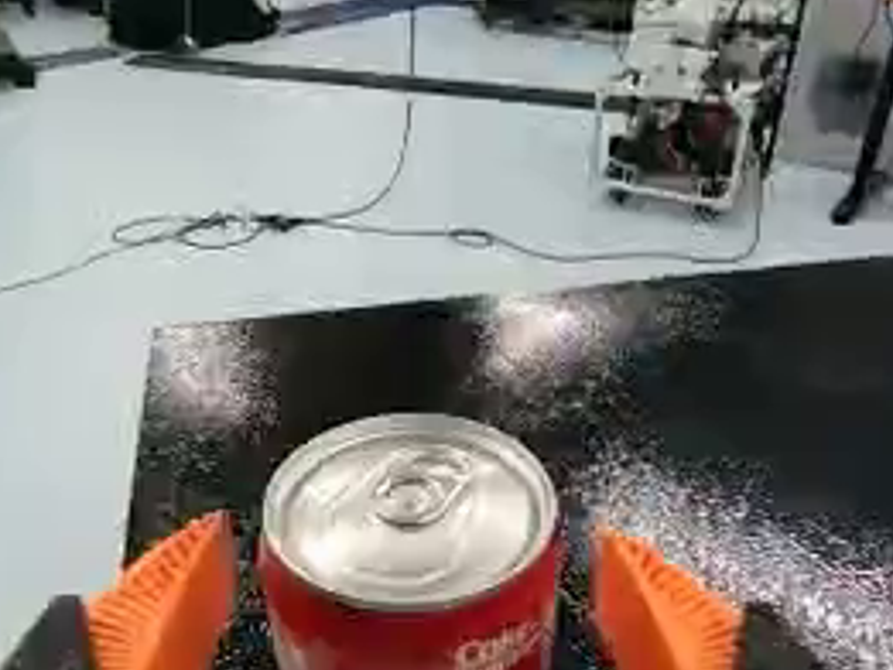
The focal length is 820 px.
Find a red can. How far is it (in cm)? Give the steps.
Location: (408, 524)
Opposite edges: (278, 663), (549, 663)
Span in the image = 549 − 278 = 271 px
Physical span ≈ 5.7 cm
Depth = focal length × physical span ÷ span in the image = 820 × 5.7 ÷ 271 = 17.2 cm
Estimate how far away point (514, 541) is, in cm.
16.2
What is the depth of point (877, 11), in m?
2.907
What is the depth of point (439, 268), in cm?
242.6
